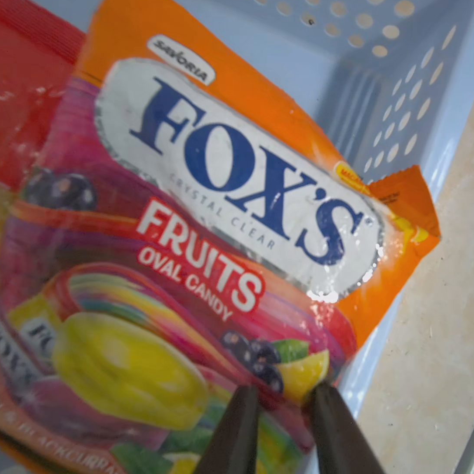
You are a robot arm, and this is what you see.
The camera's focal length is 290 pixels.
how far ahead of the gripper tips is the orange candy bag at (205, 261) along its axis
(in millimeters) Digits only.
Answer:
8
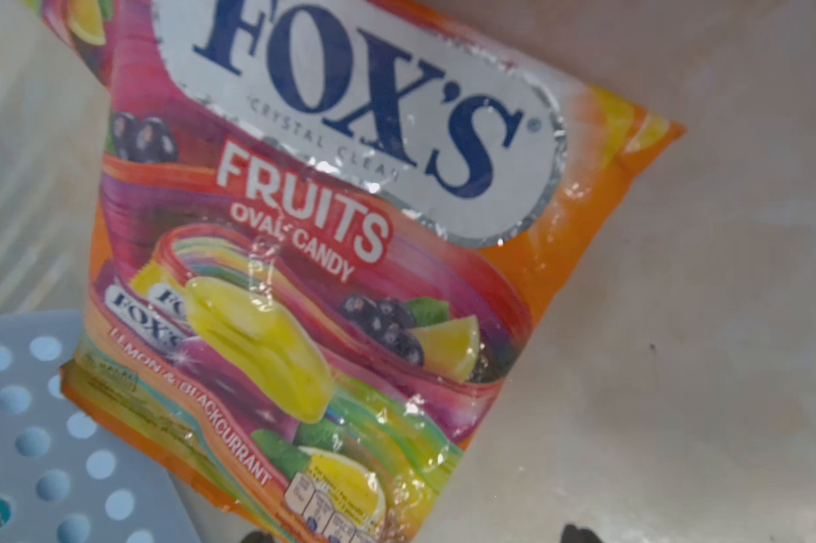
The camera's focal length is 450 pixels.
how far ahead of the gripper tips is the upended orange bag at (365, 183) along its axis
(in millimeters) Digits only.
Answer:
31
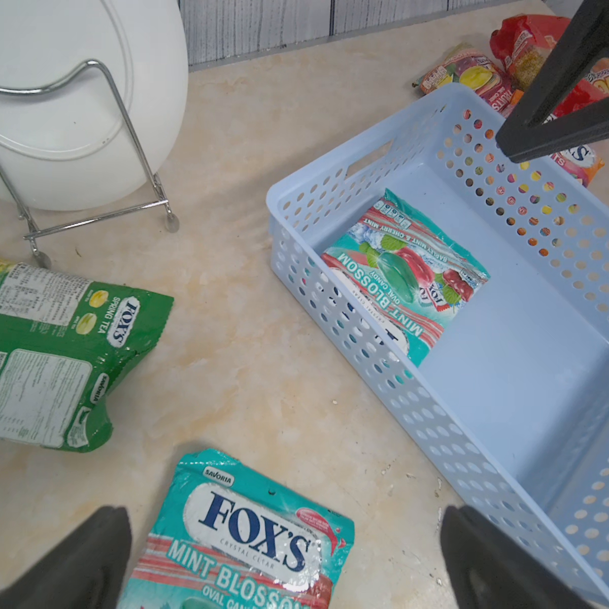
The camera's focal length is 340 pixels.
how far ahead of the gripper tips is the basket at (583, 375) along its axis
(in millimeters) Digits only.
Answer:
205
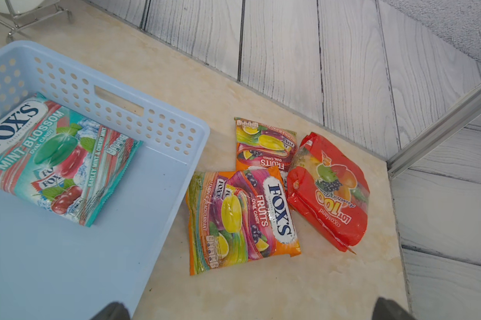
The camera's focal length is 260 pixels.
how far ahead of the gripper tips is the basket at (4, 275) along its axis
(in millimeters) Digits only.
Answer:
110
